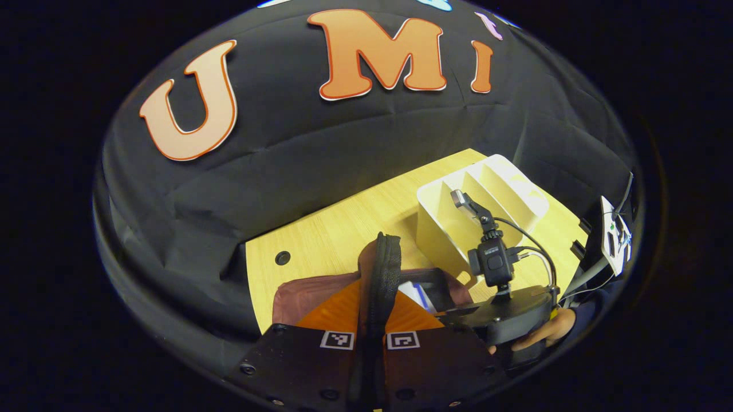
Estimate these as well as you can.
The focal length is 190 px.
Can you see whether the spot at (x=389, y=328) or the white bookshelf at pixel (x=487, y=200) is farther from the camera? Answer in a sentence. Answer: Between the white bookshelf at pixel (x=487, y=200) and the spot at (x=389, y=328), the one that lies farther from the camera is the white bookshelf at pixel (x=487, y=200).
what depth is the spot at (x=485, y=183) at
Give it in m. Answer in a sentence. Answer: Measured from the camera, the spot at (x=485, y=183) is 0.435 meters away.
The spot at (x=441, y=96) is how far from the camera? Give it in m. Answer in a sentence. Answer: The spot at (x=441, y=96) has a depth from the camera of 0.443 meters.
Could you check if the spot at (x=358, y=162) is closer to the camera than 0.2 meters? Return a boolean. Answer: False
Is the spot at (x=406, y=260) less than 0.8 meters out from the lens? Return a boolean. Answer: True
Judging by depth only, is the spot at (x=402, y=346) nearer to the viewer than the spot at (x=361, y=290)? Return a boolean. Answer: True
